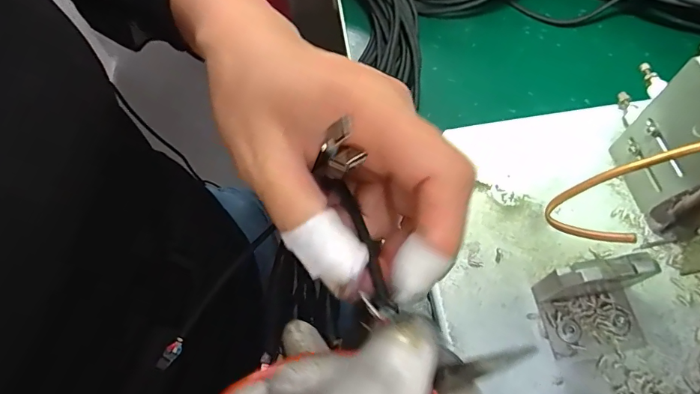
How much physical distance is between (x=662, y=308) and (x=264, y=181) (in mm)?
233

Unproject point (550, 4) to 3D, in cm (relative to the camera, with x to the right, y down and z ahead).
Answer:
(17.5, -16.8, 38.3)

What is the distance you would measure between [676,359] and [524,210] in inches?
4.29

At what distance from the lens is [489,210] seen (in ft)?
0.898

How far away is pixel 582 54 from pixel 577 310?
0.694 ft

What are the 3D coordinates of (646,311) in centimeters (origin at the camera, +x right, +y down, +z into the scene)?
(16.5, 6.4, 24.5)

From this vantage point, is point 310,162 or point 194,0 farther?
point 194,0

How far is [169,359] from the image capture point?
271mm

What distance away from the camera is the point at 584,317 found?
240mm

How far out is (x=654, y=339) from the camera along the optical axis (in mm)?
238

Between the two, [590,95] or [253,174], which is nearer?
[253,174]

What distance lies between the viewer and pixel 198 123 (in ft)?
1.872

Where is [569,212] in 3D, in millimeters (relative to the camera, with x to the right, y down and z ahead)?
(137, 10, 273)

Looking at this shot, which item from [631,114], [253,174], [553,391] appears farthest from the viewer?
[631,114]

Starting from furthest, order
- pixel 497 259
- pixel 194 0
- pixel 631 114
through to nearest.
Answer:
pixel 631 114 → pixel 497 259 → pixel 194 0

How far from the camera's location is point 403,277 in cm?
14.0

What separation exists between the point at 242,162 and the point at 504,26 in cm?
28.9

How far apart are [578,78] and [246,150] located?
0.918 ft

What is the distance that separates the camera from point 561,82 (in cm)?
33.3

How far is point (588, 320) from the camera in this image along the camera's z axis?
0.240 m

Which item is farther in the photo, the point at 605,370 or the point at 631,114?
the point at 631,114

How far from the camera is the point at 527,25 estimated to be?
361 millimetres

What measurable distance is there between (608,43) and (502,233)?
201mm
